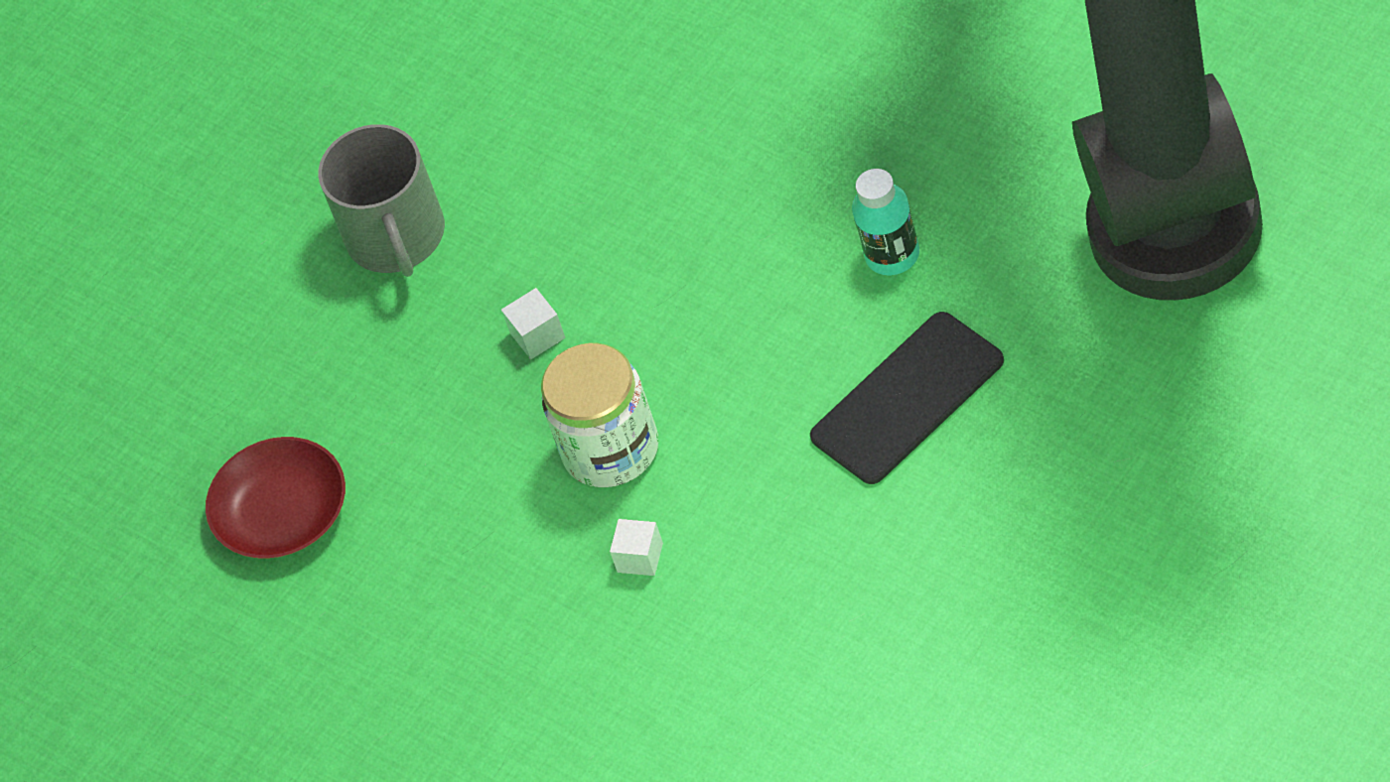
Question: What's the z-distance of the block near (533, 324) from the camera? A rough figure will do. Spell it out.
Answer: four hundred thirteen centimetres

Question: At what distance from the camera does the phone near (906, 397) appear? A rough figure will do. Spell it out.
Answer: four hundred six centimetres

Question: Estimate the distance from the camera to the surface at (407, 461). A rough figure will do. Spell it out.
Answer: four hundred twelve centimetres

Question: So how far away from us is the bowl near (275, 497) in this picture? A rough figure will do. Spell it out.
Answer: four hundred twelve centimetres

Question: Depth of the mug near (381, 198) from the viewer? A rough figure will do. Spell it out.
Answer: four hundred twenty-seven centimetres

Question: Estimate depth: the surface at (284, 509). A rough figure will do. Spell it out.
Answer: four hundred eleven centimetres

